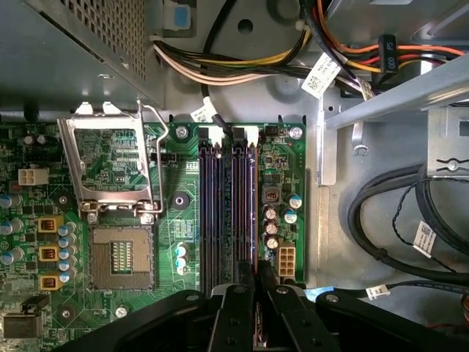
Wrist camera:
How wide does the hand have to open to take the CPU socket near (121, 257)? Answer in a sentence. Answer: For the CPU socket near (121, 257), the width is 1.6 inches.
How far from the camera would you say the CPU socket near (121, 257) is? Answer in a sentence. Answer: The CPU socket near (121, 257) lies at roughly 7.3 inches from the camera.
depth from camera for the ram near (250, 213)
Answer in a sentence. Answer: The ram near (250, 213) lies at roughly 6.8 inches from the camera.
